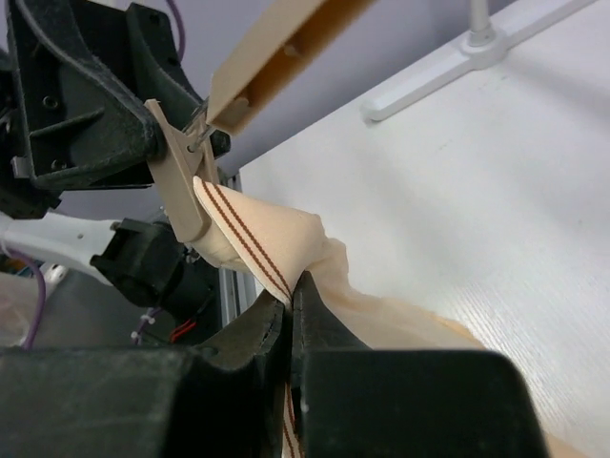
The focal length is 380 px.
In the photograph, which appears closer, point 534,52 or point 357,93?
point 534,52

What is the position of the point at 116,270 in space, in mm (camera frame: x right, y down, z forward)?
(-203, 41, 400)

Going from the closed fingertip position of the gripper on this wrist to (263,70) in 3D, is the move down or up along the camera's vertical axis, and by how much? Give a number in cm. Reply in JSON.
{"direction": "up", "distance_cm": 6.8}

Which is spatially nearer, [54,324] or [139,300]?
[139,300]

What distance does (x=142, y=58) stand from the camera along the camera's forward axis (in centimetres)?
20.8

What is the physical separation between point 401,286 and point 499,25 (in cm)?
41.9

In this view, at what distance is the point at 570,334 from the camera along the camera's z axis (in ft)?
0.958

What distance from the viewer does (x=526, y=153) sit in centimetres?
40.5

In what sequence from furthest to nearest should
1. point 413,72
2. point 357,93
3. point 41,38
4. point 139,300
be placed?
point 357,93, point 413,72, point 139,300, point 41,38

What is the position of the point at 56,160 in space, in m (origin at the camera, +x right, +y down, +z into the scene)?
(-0.118, -0.034, 0.176)

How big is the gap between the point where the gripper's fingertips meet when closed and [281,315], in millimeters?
51

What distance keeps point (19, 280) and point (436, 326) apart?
0.719 m

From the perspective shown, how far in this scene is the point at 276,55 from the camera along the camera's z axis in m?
0.110

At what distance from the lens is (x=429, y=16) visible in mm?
599

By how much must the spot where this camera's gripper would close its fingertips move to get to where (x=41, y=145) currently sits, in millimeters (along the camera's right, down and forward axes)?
(-119, -59, 25)

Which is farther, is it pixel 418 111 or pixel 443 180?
pixel 418 111

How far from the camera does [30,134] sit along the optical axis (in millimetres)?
170

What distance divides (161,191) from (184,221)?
1.7cm

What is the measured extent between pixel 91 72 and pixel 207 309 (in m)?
0.376

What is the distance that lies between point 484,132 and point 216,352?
46.7cm

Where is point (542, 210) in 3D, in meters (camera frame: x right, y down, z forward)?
(0.228, -0.021, 0.360)

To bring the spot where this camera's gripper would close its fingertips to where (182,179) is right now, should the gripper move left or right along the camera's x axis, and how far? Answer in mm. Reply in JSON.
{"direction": "left", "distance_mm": 43}

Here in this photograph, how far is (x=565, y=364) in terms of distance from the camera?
282 mm

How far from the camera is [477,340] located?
0.320 m

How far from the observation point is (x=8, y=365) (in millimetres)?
33

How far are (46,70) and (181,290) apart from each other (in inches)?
12.55

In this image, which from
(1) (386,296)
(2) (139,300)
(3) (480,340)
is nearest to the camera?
(3) (480,340)
